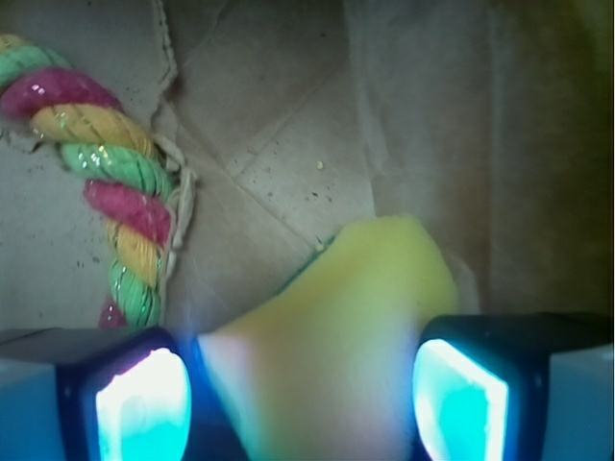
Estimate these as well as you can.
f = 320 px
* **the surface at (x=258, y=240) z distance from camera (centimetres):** 9.0
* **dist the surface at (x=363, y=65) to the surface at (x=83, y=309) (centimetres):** 10.5
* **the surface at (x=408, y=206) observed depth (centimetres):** 9.6
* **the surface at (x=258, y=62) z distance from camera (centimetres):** 9.0
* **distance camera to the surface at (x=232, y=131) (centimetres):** 9.1
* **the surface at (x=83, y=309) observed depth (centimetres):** 7.8
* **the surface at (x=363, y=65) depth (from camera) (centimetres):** 9.5
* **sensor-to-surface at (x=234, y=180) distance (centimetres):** 9.1
